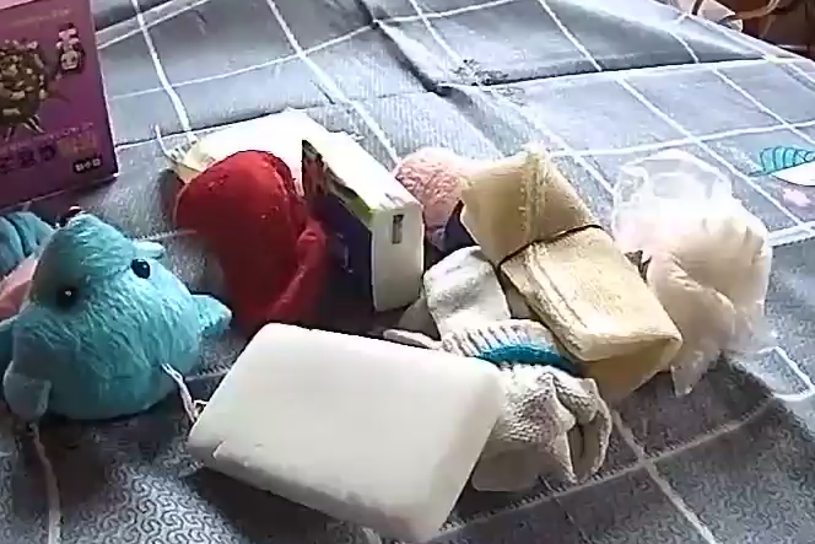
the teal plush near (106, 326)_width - 6.3 cm
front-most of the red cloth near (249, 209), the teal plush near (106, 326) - The teal plush
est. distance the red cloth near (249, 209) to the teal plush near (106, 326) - 9.8 cm
